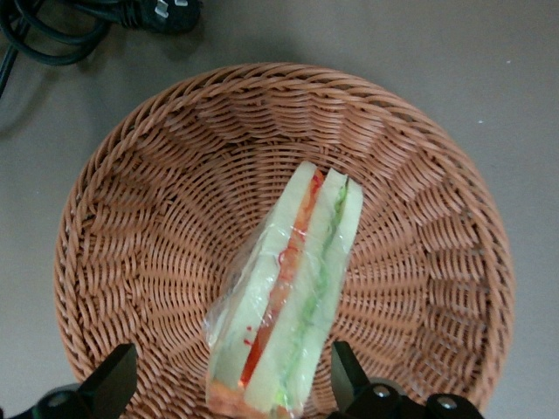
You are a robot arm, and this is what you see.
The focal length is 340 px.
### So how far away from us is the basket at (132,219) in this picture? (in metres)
Close to 0.243m.

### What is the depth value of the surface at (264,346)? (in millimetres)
It's roughly 167mm from the lens.

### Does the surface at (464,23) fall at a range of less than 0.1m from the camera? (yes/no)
No

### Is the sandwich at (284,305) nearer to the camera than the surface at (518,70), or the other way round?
The sandwich at (284,305) is in front.

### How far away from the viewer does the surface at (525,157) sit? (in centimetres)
I'd estimate 23.9cm.

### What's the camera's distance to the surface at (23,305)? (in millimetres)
Close to 291mm.

